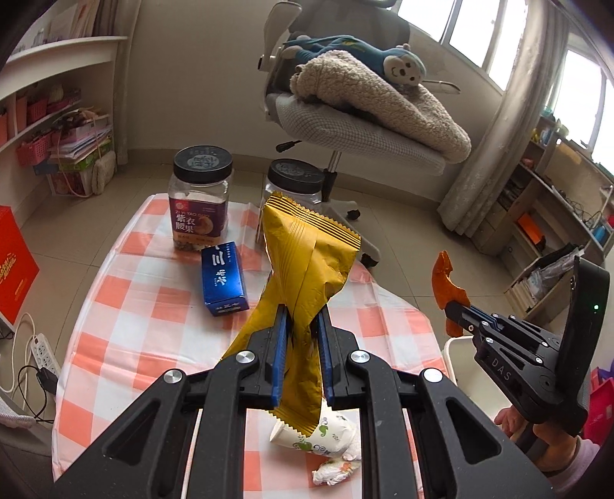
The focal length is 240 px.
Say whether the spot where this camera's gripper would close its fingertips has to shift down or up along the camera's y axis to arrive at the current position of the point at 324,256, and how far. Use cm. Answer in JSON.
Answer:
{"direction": "up", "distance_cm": 3.3}

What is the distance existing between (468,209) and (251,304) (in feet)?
4.771

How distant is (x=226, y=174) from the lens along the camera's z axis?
32.0 centimetres

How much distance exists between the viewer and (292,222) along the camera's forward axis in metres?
0.115

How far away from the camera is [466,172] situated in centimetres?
114.9

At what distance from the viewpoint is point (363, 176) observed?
4.367ft

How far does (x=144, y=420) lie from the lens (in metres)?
0.043

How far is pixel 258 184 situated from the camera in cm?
114.8

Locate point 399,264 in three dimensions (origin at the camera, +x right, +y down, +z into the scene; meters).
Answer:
(0.427, 0.046, 0.979)

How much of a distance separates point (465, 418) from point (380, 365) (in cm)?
3.5

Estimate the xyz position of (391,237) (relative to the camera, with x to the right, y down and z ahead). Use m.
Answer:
(0.442, -0.085, 1.115)

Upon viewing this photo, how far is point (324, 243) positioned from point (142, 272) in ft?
1.180

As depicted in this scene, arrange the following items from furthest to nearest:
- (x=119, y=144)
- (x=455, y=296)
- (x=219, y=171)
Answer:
1. (x=119, y=144)
2. (x=219, y=171)
3. (x=455, y=296)

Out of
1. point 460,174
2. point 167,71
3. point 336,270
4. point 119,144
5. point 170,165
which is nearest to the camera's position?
point 336,270

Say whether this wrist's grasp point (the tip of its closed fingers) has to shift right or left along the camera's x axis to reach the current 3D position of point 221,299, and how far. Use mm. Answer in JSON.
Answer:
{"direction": "left", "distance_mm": 107}

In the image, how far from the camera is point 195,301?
33.2cm

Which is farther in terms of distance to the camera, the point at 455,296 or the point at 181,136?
the point at 181,136

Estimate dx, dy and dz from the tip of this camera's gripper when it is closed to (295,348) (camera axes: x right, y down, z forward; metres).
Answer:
(-0.003, 0.009, -0.027)

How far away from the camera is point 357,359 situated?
7.1cm

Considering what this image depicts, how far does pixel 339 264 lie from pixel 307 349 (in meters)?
0.043

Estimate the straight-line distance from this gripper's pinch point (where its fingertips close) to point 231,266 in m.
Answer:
0.231

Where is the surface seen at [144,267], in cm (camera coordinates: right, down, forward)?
(-27.1, 2.3, 34.2)

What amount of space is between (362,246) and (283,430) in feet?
2.374

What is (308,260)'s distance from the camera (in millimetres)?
105

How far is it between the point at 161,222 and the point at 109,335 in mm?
258

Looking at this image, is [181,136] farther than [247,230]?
Yes

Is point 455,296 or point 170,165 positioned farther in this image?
point 170,165
